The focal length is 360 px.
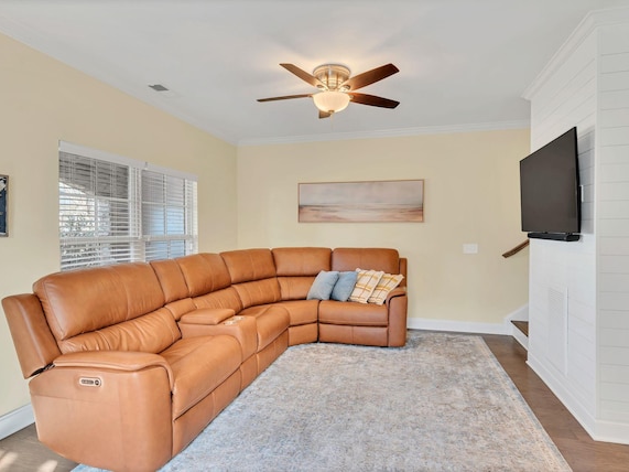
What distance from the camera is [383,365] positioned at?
3488 mm

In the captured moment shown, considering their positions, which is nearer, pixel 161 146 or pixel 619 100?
pixel 619 100

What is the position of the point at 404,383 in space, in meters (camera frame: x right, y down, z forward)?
(0.78, 1.27, 3.08)

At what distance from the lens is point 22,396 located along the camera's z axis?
2493 millimetres

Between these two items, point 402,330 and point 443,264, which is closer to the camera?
point 402,330

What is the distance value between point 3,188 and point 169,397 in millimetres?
1811

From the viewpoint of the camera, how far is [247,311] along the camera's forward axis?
155 inches

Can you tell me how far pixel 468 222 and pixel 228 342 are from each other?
353 cm

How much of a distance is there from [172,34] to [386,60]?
1.60 metres

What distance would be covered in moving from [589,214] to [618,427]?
53.7 inches

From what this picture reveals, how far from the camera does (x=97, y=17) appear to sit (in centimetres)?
226

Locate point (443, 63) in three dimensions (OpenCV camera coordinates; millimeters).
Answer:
(1049, -1403, 2899)

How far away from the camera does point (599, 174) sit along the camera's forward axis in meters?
2.29

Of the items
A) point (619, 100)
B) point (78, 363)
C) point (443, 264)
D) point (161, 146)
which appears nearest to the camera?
point (78, 363)

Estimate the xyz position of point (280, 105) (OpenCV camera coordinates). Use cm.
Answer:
(-38, -145, 396)

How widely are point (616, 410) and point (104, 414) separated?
10.0 ft

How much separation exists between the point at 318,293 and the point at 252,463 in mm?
2461

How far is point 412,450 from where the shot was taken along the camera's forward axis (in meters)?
2.15

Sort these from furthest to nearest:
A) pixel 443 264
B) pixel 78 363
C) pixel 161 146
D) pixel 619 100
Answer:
1. pixel 443 264
2. pixel 161 146
3. pixel 619 100
4. pixel 78 363

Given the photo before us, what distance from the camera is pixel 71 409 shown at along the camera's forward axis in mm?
1902

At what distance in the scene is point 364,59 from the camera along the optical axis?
281 cm

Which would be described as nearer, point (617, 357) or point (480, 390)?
point (617, 357)

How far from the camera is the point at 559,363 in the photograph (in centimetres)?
286
